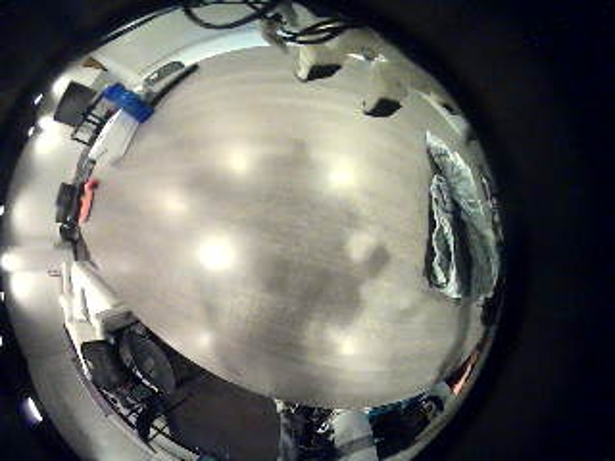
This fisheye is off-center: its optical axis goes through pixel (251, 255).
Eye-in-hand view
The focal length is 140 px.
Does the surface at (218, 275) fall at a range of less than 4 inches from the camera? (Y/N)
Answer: N.
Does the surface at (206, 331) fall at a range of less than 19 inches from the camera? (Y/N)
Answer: Y.
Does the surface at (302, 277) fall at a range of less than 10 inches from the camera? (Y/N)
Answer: Y.
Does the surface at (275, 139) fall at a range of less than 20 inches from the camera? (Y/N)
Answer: Y.
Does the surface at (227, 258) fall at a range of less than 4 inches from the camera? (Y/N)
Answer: N.
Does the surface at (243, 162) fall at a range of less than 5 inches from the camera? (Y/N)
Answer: N.
